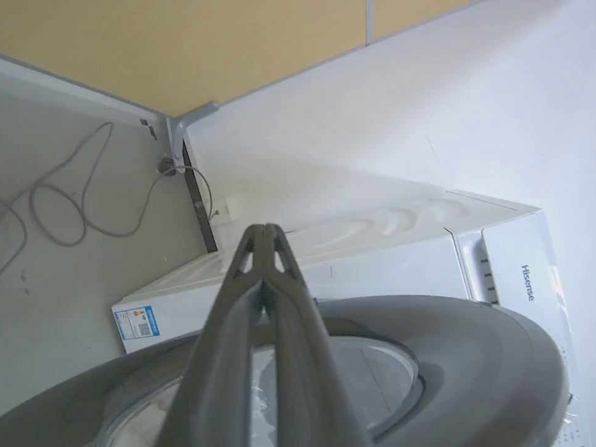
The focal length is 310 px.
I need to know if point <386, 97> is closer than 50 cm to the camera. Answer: no
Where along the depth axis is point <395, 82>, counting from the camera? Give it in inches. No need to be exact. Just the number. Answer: 38
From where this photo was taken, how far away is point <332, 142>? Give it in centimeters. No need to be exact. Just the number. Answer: 104
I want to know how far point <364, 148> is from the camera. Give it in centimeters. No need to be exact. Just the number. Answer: 101
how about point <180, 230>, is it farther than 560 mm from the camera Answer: yes
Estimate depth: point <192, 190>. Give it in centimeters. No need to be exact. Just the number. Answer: 113
